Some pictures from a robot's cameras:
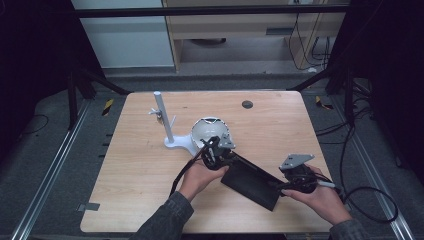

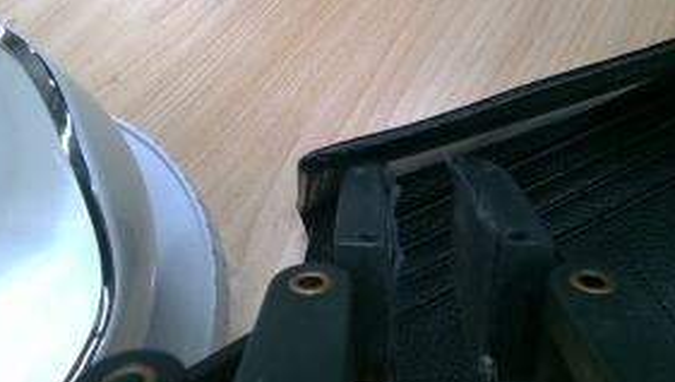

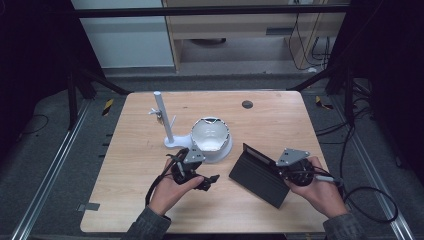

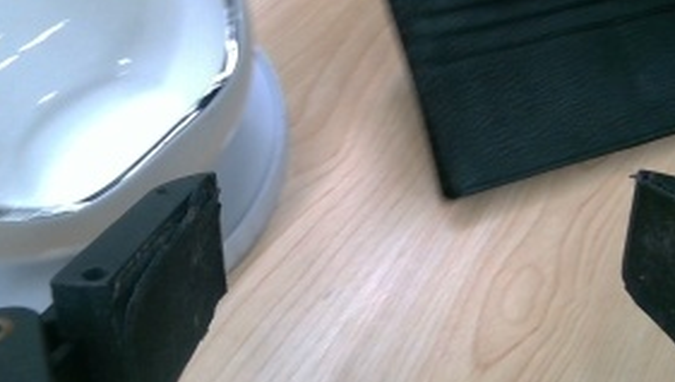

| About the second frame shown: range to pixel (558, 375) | 6.9cm |
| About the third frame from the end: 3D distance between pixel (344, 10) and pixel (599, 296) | 19.8cm |
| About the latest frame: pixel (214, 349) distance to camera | 18.8cm |
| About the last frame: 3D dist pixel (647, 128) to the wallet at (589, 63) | 3.7cm |
